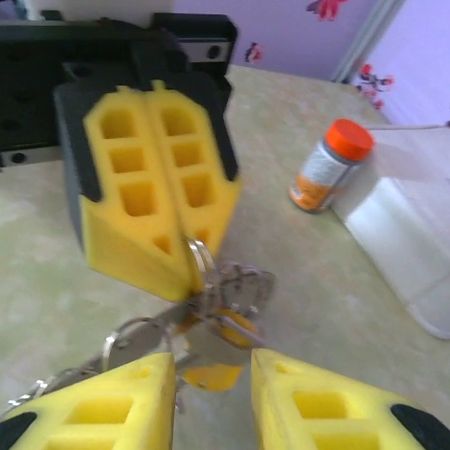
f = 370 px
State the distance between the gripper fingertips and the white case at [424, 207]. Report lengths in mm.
The white case at [424, 207] sits 382 mm from the gripper's fingertips.

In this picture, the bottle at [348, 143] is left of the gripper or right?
To grasp the bottle at [348, 143], the jaws have to slide right.

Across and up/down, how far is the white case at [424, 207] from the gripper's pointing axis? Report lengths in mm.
In the tool frame, pointing the fingers straight at the white case at [424, 207] calls for a shift of 230 mm right and 78 mm down.

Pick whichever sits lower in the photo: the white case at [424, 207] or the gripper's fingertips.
In the photo, the gripper's fingertips appear lower than the white case at [424, 207].

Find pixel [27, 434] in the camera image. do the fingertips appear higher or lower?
In the camera image, the fingertips appear higher than pixel [27, 434].

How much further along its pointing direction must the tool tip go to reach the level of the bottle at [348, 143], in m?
The approach depth from the fingertips to the bottle at [348, 143] is about 0.322 m.

